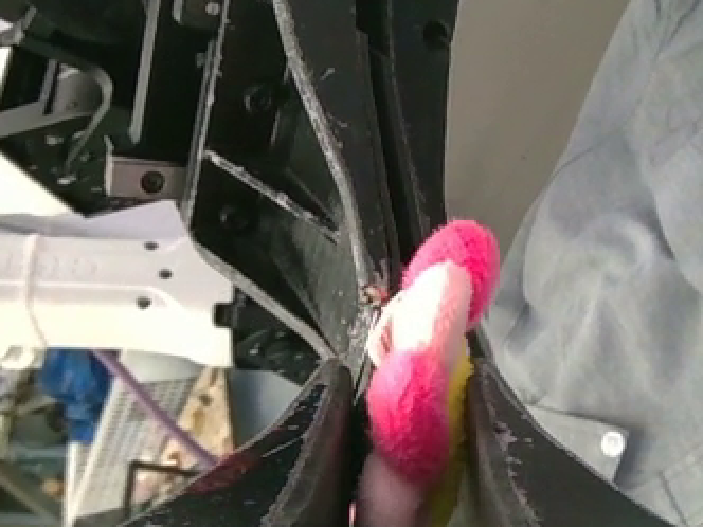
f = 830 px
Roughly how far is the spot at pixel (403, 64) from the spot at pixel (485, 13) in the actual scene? 44.9 cm
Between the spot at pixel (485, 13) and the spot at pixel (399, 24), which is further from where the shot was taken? The spot at pixel (485, 13)
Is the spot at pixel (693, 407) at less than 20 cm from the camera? No
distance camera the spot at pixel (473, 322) 13.3 cm
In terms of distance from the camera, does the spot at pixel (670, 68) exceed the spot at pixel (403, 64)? Yes
